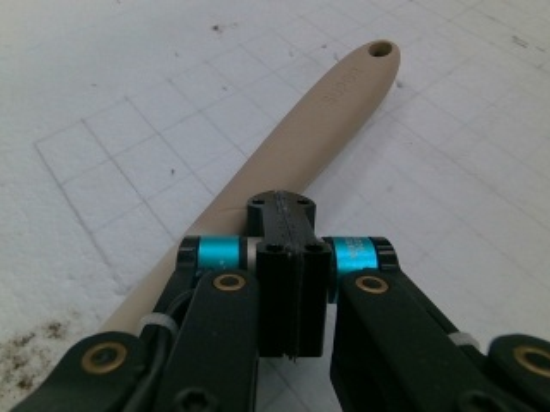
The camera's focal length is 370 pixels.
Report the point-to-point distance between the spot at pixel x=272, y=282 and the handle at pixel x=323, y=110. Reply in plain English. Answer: The spot at pixel x=272, y=282 and the handle at pixel x=323, y=110 are 0.066 m apart.
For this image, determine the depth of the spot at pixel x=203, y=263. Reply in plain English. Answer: The photo places the spot at pixel x=203, y=263 at a depth of 0.077 m.
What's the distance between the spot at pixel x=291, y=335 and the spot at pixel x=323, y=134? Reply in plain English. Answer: The distance separating the spot at pixel x=291, y=335 and the spot at pixel x=323, y=134 is roughly 0.061 m.
